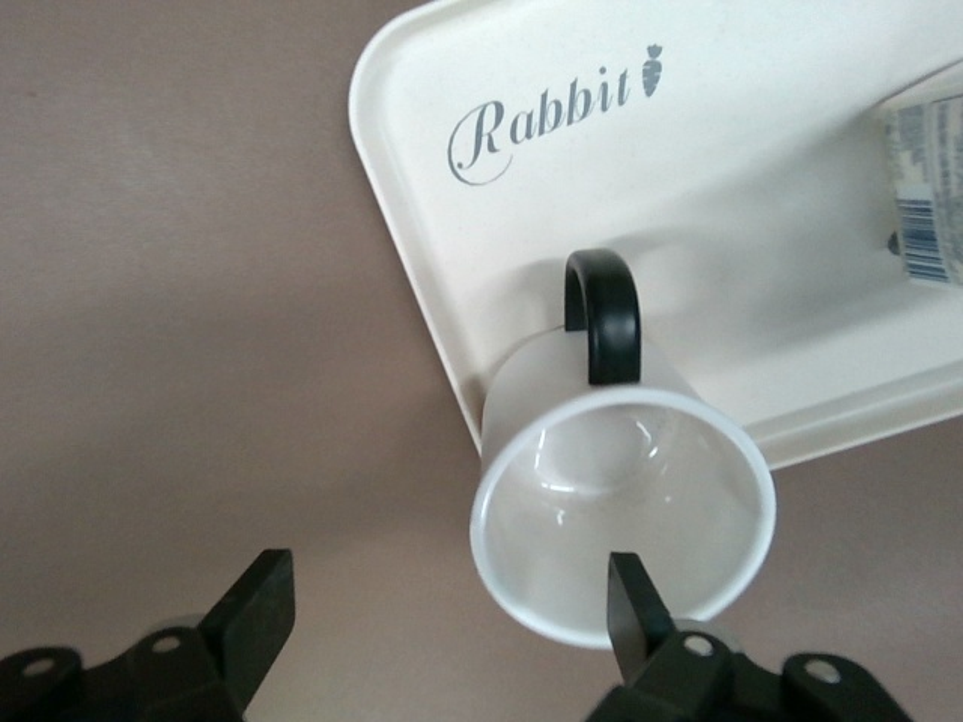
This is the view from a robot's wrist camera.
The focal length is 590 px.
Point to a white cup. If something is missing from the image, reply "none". <626, 512>
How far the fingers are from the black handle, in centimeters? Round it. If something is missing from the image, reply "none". Distance from the claw tips to the black handle is estimated at 9 cm.
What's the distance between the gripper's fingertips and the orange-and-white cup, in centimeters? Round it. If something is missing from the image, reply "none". none
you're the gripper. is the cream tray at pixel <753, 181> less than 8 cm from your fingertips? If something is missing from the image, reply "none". No
